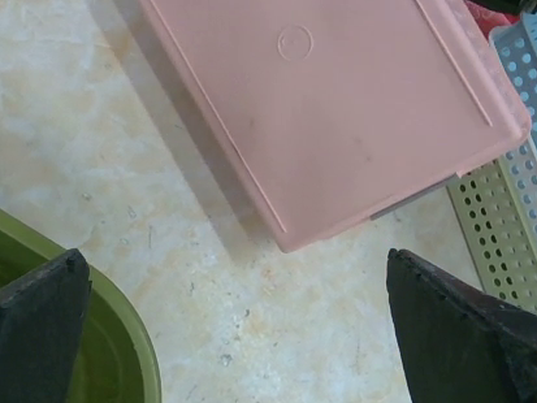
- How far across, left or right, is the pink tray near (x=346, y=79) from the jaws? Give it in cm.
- Right: 7.2 cm
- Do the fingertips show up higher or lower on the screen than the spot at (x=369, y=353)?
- Higher
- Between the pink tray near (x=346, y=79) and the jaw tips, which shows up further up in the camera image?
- The pink tray near (x=346, y=79)
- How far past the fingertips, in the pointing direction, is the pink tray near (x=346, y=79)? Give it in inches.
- 7.9 in
